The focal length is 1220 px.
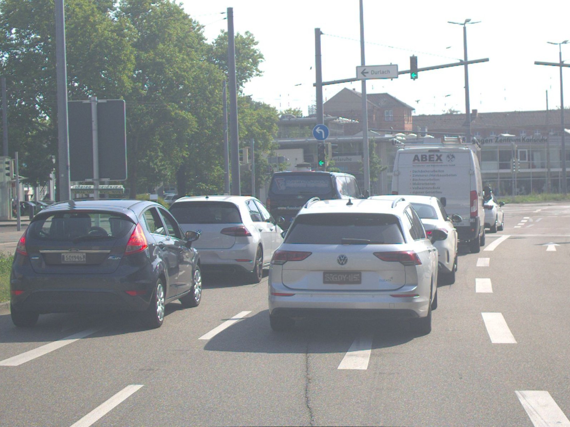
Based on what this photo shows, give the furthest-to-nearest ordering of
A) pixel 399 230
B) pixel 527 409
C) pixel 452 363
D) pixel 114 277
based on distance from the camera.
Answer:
pixel 114 277 > pixel 399 230 > pixel 452 363 > pixel 527 409

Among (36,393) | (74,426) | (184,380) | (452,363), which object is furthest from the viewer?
(452,363)

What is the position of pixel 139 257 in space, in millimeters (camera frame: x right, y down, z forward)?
(-1573, 475, 13232)

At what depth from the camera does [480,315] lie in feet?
49.0

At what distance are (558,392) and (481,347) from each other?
7.72 ft

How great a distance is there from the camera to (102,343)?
40.5ft

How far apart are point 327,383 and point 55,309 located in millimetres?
4393

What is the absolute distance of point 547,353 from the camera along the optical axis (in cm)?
1148

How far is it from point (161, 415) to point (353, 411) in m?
1.33

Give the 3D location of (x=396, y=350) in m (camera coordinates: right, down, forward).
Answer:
(1.08, 1.33, 11.88)

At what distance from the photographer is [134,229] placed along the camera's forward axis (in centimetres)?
1377

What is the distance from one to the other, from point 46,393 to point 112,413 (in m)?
1.13

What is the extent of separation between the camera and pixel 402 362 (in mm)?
10971

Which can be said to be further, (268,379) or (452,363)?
(452,363)

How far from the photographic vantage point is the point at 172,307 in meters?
13.8

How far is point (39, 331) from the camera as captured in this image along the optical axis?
13.4 metres

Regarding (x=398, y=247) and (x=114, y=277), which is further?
(x=114, y=277)

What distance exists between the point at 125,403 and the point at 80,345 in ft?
11.7

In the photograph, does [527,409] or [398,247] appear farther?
[398,247]

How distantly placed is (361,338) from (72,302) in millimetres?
3147

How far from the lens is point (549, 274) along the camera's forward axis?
2200cm

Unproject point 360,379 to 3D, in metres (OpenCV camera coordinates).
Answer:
(0.62, 1.35, 10.01)

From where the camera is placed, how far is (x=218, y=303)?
16687mm
